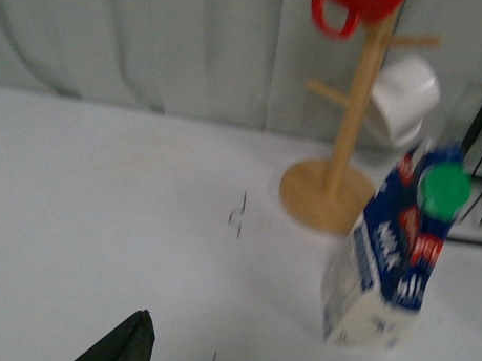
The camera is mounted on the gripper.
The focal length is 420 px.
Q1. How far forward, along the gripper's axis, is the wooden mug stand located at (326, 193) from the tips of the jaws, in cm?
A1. Roughly 38.5 cm ahead of the tips.

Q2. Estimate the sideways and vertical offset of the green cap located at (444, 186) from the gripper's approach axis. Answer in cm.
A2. The alignment correction needed for the green cap located at (444, 186) in the gripper's frame is 9.5 cm to the right and 3.9 cm down.

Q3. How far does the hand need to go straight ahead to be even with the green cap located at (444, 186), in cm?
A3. Around 16.0 cm forward.

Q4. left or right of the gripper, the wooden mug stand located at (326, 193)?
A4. Looks like right.

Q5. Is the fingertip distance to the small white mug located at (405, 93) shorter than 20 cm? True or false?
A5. false

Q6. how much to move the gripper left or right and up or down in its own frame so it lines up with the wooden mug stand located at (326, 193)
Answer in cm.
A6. The gripper should go 5.0 cm to the right and 15.1 cm down.

